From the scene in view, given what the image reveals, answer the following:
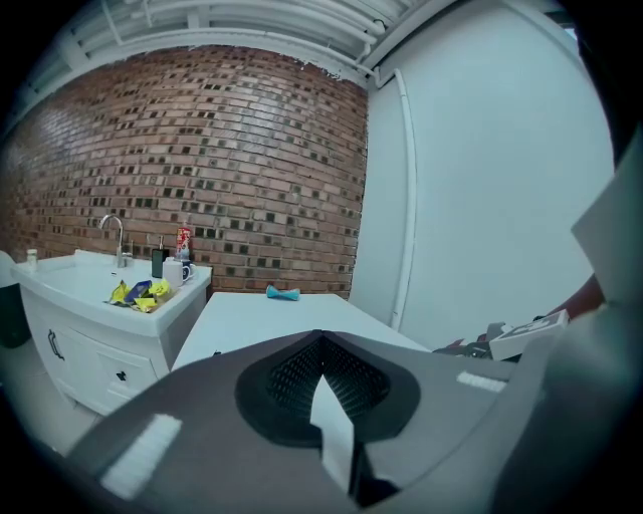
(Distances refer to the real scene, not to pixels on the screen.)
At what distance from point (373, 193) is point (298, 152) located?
0.51 metres

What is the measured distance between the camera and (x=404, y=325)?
1.991ft

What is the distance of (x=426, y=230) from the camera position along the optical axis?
0.57 metres

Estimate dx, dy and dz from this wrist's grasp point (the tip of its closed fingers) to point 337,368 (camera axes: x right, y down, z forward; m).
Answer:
(0.002, 0.018, -0.028)

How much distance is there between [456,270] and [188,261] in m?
1.09

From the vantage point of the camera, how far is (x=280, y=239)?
791 millimetres

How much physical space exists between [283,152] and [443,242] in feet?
2.96

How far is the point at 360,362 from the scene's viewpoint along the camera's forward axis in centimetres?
6.4

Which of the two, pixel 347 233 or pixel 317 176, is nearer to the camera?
pixel 317 176

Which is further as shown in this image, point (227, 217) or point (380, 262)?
point (380, 262)

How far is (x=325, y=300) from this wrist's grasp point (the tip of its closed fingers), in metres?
0.60

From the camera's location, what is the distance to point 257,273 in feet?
2.50

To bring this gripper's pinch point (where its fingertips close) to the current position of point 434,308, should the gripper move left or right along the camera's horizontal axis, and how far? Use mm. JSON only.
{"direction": "right", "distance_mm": 441}

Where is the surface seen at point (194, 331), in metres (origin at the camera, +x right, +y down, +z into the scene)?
(-0.310, 0.187, 0.285)

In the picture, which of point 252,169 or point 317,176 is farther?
point 317,176

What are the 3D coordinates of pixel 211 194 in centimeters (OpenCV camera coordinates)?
(-54.4, -30.8, 62.7)

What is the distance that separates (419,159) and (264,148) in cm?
80.2

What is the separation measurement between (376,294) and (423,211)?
19.10 inches

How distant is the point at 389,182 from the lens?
765 millimetres

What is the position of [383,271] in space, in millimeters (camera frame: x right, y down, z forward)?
(329, 83, 767)

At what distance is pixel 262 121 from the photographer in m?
0.67

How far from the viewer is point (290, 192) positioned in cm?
78.4

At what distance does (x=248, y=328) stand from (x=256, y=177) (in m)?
0.71

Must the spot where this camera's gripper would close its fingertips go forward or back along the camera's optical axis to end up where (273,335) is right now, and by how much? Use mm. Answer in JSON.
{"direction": "forward", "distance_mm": 250}

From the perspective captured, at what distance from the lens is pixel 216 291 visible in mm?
685
